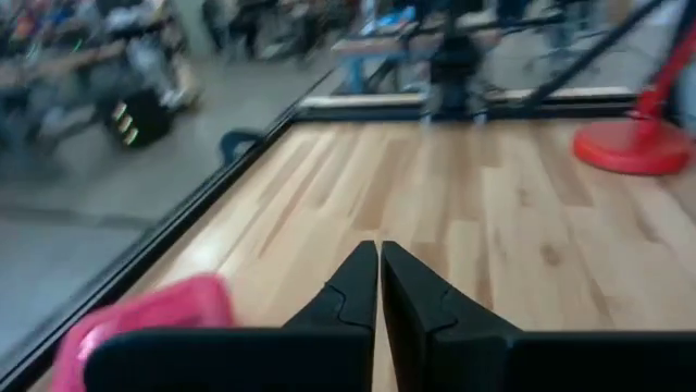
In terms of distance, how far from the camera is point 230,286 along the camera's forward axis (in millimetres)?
405

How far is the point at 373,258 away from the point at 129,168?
3.36 metres

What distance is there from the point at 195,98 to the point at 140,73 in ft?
2.16

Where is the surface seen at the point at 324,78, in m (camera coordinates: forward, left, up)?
(4.113, 0.305, 1.402)

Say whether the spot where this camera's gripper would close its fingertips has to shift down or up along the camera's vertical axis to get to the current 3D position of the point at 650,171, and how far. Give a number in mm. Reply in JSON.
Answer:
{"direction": "up", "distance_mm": 57}

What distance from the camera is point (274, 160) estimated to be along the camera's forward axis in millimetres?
691

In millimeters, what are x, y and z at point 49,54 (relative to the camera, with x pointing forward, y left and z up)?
(3034, 2625, 1253)

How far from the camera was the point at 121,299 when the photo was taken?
0.41 m

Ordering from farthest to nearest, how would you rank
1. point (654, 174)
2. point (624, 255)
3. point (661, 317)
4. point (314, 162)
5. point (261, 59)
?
point (261, 59)
point (314, 162)
point (654, 174)
point (624, 255)
point (661, 317)

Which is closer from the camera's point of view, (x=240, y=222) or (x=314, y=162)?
(x=240, y=222)

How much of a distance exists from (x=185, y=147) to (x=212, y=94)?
149.4cm

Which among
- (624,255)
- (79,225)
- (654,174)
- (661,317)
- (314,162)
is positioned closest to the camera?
(661,317)

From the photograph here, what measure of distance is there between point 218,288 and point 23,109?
380.6 cm

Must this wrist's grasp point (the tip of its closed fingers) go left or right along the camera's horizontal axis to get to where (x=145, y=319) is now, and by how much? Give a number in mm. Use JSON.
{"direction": "left", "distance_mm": 195}

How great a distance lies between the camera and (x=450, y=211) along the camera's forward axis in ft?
1.57

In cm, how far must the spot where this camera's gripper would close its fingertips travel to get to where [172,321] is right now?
29.3

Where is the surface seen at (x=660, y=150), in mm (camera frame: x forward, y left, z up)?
(495, -441, 68)

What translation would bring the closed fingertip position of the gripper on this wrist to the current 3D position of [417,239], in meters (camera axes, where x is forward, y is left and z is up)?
(0.330, -0.073, -0.031)

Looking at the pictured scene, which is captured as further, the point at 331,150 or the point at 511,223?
the point at 331,150

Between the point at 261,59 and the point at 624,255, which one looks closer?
the point at 624,255

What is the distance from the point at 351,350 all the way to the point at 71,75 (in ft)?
13.87

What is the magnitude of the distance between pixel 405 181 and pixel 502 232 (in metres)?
0.18

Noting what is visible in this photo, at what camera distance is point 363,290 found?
0.07m

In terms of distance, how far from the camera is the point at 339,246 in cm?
44.5

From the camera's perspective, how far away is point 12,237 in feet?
6.99

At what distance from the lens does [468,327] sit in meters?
0.06

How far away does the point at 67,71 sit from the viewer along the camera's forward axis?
3.17 meters
